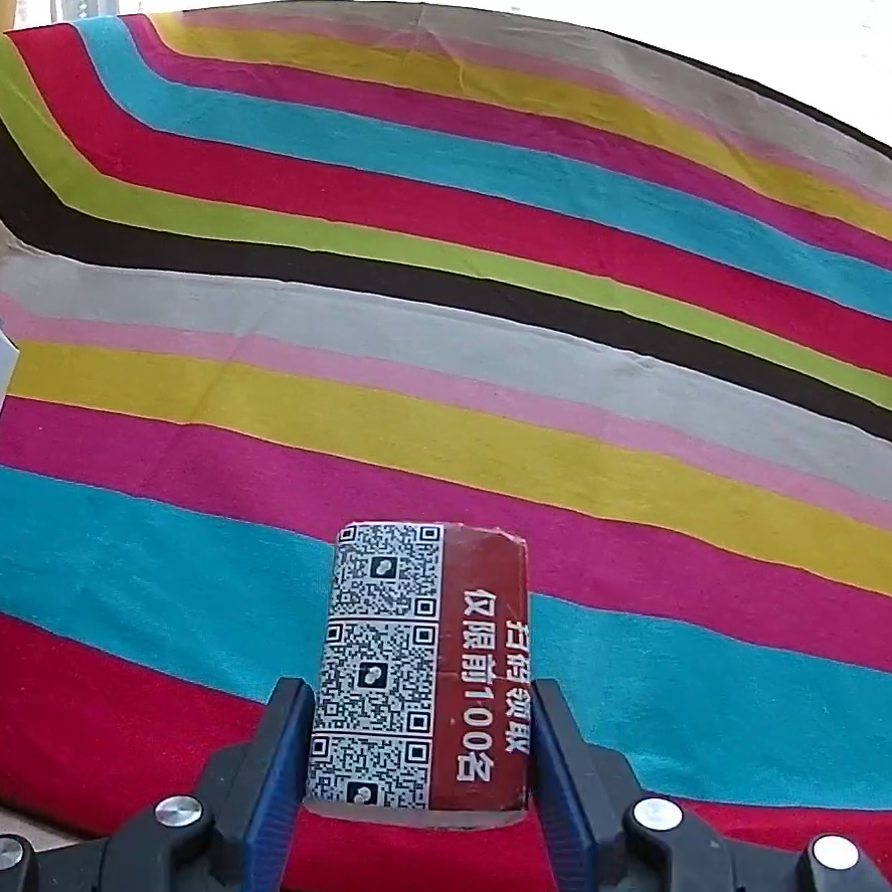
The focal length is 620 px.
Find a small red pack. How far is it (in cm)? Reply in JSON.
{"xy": [421, 724], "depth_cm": 10.1}
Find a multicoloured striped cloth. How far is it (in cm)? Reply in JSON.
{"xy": [807, 429], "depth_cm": 29.1}
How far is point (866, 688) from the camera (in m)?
0.19
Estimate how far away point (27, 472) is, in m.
0.23
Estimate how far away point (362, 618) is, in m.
0.11
